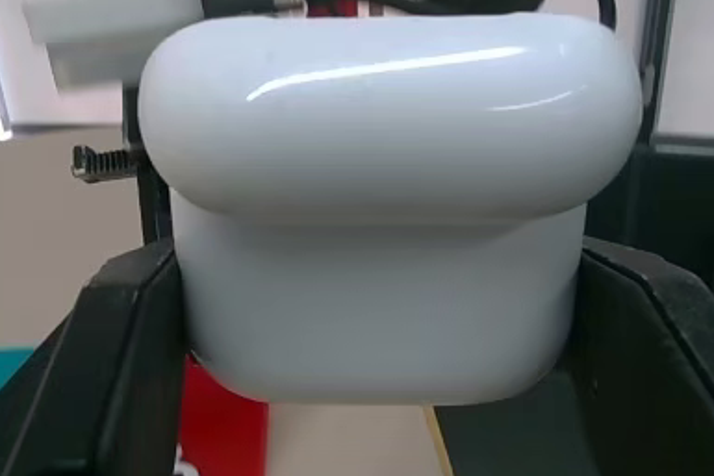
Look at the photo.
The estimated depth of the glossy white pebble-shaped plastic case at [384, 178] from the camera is 73mm.
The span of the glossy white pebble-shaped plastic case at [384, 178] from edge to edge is 46mm.
